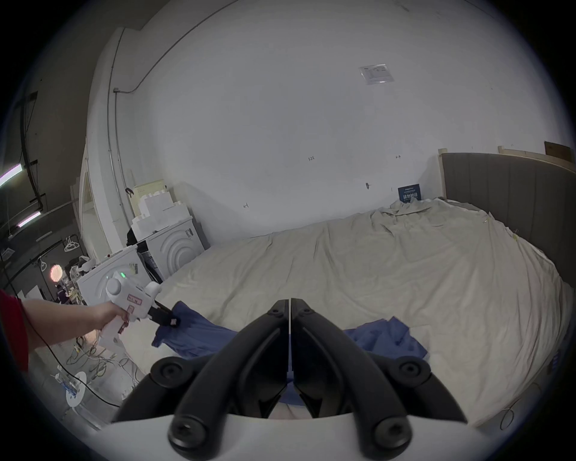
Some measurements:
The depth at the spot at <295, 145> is 1.13 m.
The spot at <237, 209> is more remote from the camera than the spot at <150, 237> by 0.41 m.
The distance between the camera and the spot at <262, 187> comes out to 1.32 m.
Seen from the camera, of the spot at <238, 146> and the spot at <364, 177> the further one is the spot at <238, 146>.
